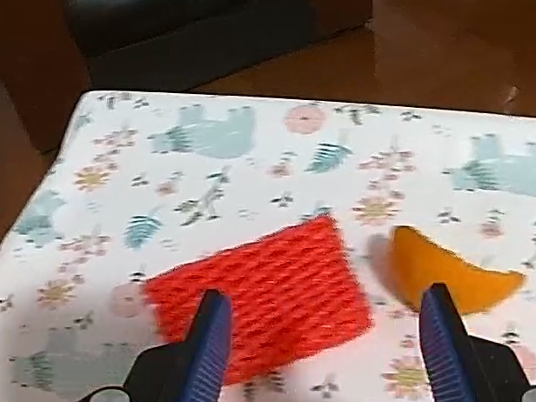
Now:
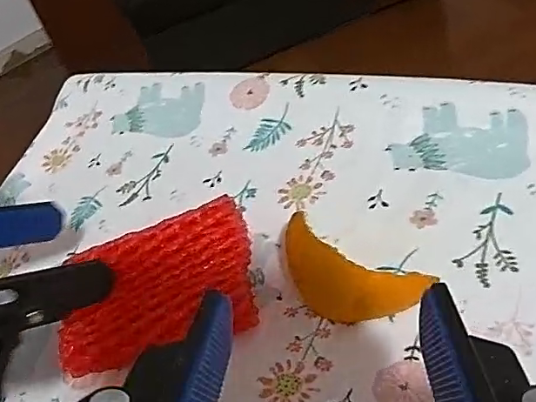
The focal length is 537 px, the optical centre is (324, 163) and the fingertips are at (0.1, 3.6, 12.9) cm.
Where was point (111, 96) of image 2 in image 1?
[144, 114]
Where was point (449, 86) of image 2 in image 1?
[488, 119]
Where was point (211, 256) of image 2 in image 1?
[320, 268]
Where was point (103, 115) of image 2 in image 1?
[138, 133]
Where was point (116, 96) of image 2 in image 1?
[150, 115]
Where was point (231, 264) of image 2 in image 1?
[342, 276]
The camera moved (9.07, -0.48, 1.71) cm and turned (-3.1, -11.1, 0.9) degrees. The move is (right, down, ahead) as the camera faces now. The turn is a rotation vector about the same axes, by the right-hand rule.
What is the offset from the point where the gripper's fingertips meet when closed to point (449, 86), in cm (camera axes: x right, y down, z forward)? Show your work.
Match in image 1: (488, 119)
Lens distortion: small
Without the rotation = (488, 119) rotated by (3.1, 11.1, -0.9) degrees = (611, 81)
Shift in x = 611 - 449 = 162 px
Pixels from centre = 611 - 324 = 287 px
Depth = (focal length · move right - pixels from centre · move ahead) / shift = (537 · 9.07 - 287 · 1.71) / 162 = (4870.59 - 490.77) / 162 = 4379.82 / 162 = 27.0 cm
Right of the camera ≈ 6.5 cm
Down from the camera ≈ -4.0 cm
Offset = (right, down, depth) - fingertips = (6.5, -4.0, 27.0) - (0.1, 3.6, 12.9) = (6.4, -7.6, 14.1) cm
Is that point where the fingertips would close? no
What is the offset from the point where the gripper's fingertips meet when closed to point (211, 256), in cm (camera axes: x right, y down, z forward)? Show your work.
Match in image 1: (320, 268)
Lens distortion: small
Without the rotation = (320, 268) rotated by (3.1, 11.1, -0.9) degrees = (426, 239)
Shift in x = 426 - 211 = 215 px
Pixels from centre = 426 - 324 = 102 px
Depth = (focal length · move right - pixels from centre · move ahead) / shift = (537 · 9.07 - 102 · 1.71) / 215 = (4870.59 - 174.42) / 215 = 4696.17 / 215 = 21.8 cm
Right of the camera = (x - centre x) · depth / focal length = (211 - 324) · 21.8 / 537 = -4.6 cm
Down from the camera = (y - centre y) · depth / focal length = (256 - 163) · 21.8 / 537 = 3.8 cm
Offset = (right, down, depth) - fingertips = (-4.6, 3.8, 21.8) - (0.1, 3.6, 12.9) = (-4.7, 0.2, 8.9) cm
Is that point where the fingertips would close? no
